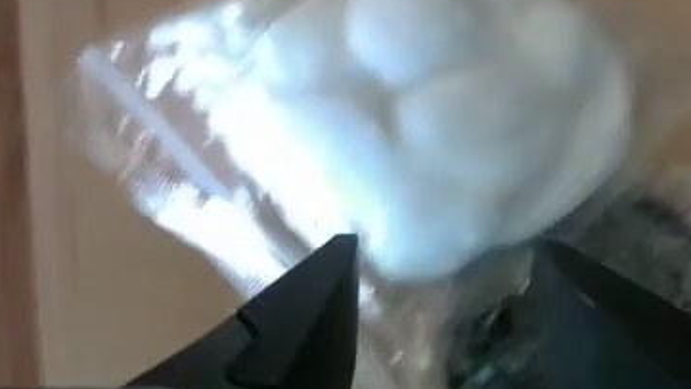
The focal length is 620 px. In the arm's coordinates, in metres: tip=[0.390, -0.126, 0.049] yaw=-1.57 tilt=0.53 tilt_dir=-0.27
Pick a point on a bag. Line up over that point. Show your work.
Bag: pixel (406, 173)
Spot straight below the gripper: (425, 275)
Error right in the picture ≈ -0.005 m
Error up in the picture ≈ 0.020 m
Picture right, in the arm's axes = (cos(yaw), sin(yaw)) = (cos(-1.57), sin(-1.57)) = (0.001, -1.000)
Picture up, in the arm's axes = (-sin(yaw), cos(yaw)) = (1.000, 0.001)
Move = error right * picture right + error up * picture up = -0.005 * (0.001, -1.000) + 0.020 * (1.000, 0.001) = (0.020, 0.005) m
Target = tip + move = (0.390, -0.126) + (0.020, 0.005) = (0.410, -0.121) m
Distance to move = sqrt(0.020^2 + 0.005^2) = 0.021 m
Lined up already (within 0.02 m)? 0.021 >= 0.02, so no
